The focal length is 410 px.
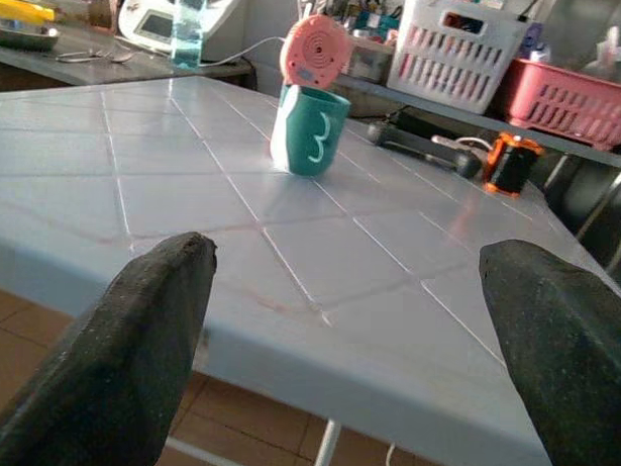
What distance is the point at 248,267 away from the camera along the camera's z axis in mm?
289

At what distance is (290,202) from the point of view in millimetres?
407

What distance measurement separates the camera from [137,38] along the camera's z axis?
100.6 cm

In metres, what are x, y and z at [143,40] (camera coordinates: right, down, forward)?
(-0.417, -0.481, 1.001)

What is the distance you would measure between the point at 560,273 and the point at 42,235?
0.286 m

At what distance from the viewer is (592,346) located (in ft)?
0.209

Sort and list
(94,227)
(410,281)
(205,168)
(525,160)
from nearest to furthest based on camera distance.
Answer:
(94,227), (410,281), (205,168), (525,160)

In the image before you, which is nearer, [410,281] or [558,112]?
[410,281]

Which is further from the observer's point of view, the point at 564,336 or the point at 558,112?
the point at 558,112

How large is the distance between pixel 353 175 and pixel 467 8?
1.559ft

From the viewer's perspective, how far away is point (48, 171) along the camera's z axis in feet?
1.092

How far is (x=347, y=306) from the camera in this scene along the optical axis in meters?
0.280

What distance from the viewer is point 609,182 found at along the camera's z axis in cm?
86.0

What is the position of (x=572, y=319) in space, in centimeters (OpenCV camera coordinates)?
(4.4, 1.4, 6.8)

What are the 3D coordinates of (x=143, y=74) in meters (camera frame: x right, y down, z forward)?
(-0.326, -0.311, 0.785)

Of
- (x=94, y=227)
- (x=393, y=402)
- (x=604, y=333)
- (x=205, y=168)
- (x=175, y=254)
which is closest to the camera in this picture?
(x=604, y=333)

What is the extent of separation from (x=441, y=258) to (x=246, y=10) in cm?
102.6

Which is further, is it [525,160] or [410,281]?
[525,160]

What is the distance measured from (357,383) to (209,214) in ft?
0.617

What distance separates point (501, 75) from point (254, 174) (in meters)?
0.612

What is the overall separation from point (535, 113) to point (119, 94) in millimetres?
773

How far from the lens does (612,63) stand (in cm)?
84.2

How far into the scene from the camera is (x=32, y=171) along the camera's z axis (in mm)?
325
